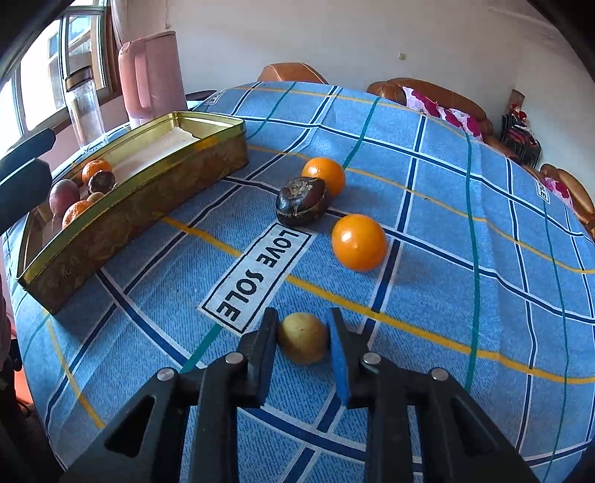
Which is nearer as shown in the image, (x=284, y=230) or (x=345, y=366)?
(x=345, y=366)

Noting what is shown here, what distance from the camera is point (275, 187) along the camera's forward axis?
0.209 m

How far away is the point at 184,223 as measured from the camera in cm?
17.6

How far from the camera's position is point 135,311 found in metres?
0.120

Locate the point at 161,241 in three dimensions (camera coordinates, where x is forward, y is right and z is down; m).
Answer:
(0.162, -0.113, -0.012)

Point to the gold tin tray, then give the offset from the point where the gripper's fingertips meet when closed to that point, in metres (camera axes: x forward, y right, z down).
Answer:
(130, 208), offset (0.020, -0.143, -0.076)

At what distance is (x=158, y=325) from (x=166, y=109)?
1.423ft

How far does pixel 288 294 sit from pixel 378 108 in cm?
30.3

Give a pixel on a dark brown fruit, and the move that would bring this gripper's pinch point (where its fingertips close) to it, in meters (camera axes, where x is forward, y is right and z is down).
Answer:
[301, 201], offset (0.032, 0.000, -0.076)

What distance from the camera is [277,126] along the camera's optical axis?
0.999 ft

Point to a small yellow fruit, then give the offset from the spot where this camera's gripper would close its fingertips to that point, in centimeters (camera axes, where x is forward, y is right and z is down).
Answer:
[303,340], offset (-3.0, 0.0, 0.2)

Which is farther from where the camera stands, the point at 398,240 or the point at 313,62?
the point at 313,62

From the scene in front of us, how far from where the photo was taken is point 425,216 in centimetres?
19.3

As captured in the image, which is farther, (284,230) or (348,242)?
(284,230)

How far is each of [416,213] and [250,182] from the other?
16.4 cm

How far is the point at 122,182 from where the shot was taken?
0.132m

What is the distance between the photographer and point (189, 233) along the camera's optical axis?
16.8 centimetres

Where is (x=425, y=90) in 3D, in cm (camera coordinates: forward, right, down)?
(178.2, 142.9, -188.7)

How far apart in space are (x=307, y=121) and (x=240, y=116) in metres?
0.125

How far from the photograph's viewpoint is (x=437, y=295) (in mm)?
139
